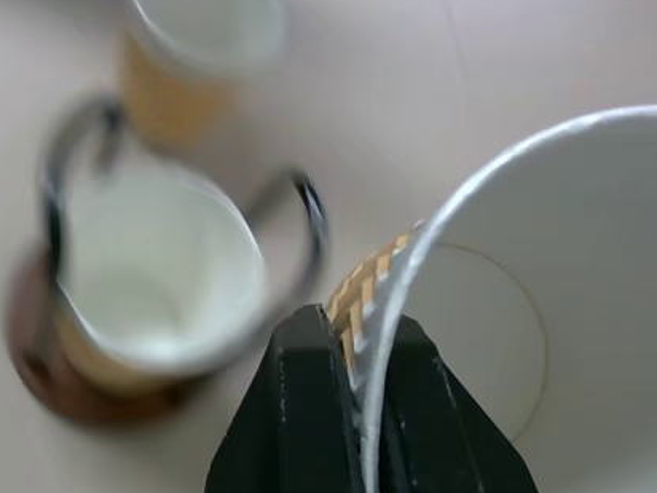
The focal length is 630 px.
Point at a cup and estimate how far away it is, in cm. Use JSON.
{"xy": [204, 26], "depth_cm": 31.9}
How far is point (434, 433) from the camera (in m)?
0.06
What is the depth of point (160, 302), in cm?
30.4
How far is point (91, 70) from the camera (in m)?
0.34
